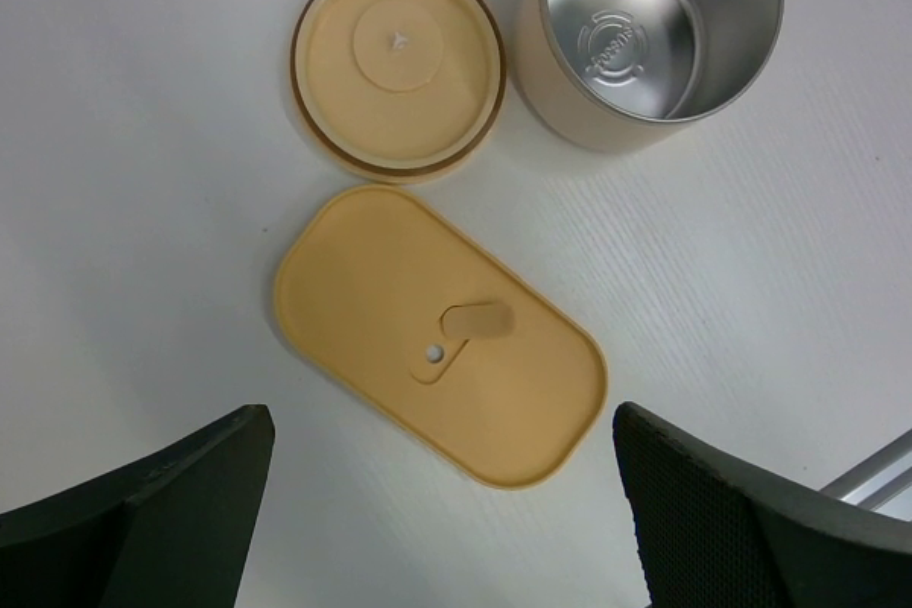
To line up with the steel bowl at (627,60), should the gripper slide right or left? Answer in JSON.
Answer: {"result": "right"}
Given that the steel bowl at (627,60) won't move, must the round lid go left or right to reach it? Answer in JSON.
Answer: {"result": "right"}
